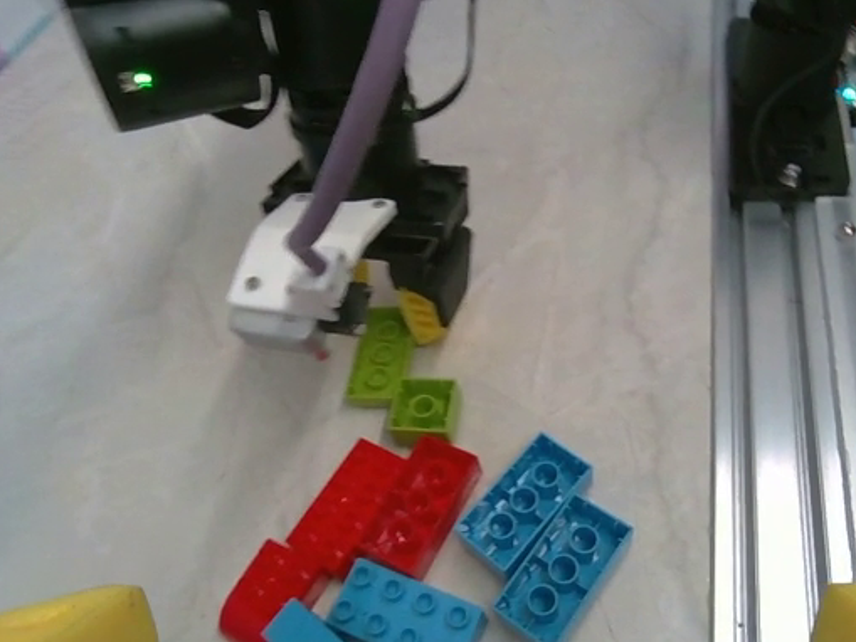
Input: I'm about to grab the small blue brick @ column 572, row 562. How wide is it?
Output: The small blue brick @ column 572, row 562: about 3.3 cm.
Input: The length of the small blue brick @ column 572, row 562 is what?
Output: Looks like 6.4 cm.
Input: So which is further, the green brick @ column 384, row 352 or the small blue brick @ column 572, row 562?
Output: The green brick, by depth.
